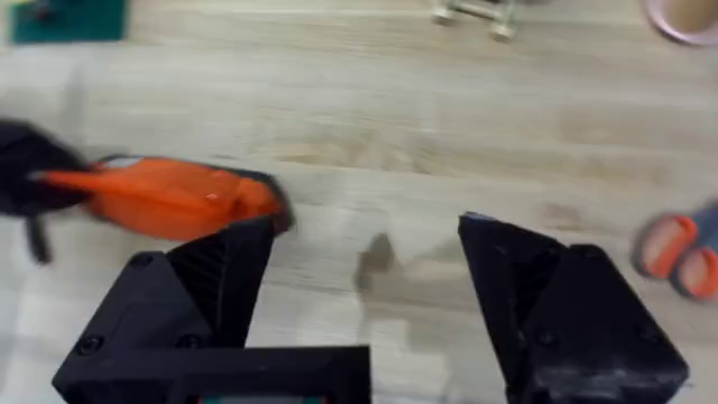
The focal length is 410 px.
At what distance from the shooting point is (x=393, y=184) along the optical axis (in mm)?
441

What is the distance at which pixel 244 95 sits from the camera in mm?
479

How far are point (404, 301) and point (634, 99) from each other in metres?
0.319

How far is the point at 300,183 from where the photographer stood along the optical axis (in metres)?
0.453

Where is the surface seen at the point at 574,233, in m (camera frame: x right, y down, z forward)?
(0.211, 0.038, 0.411)

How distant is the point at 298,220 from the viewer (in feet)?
1.464

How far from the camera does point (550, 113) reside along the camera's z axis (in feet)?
1.426

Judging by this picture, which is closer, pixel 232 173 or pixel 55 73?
pixel 232 173

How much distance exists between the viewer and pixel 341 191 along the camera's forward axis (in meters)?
0.446

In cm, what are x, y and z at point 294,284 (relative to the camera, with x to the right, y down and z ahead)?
(-7.3, 9.4, 43.5)

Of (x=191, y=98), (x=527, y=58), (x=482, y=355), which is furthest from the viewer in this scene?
(x=191, y=98)

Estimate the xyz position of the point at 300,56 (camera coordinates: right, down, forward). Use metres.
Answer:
(-0.074, -0.163, 0.479)

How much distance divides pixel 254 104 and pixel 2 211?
0.252 m

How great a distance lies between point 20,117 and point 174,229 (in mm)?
295

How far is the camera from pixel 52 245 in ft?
1.561

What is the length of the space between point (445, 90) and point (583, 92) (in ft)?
0.473

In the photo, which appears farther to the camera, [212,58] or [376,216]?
[212,58]

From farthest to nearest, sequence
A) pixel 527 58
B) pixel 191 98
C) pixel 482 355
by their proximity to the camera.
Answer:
pixel 191 98, pixel 527 58, pixel 482 355

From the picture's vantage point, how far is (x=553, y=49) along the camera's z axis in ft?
1.463

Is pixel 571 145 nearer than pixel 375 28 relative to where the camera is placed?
Yes

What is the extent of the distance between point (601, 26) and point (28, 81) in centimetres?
68.6

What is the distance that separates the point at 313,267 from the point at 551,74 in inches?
12.94

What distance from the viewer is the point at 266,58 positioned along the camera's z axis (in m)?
0.483
